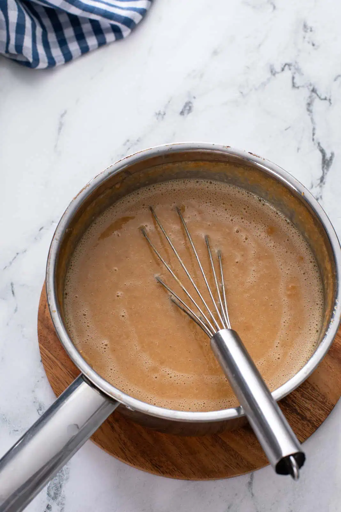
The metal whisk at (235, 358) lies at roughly 0.536 meters from the camera.
